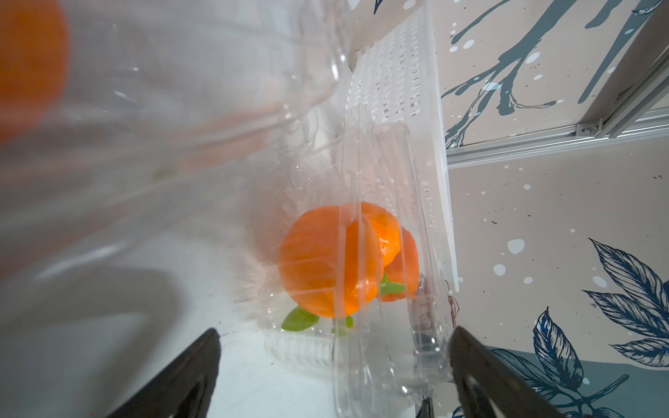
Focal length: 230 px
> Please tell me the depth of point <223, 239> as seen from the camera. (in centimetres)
around 12.5 cm
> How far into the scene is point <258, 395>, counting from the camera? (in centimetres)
around 13.6 cm
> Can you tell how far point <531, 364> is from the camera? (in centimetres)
around 46.8 cm
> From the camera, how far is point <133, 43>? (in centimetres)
around 9.5 cm
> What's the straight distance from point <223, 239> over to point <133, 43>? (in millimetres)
around 87 mm
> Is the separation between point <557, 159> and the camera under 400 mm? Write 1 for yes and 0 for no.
0
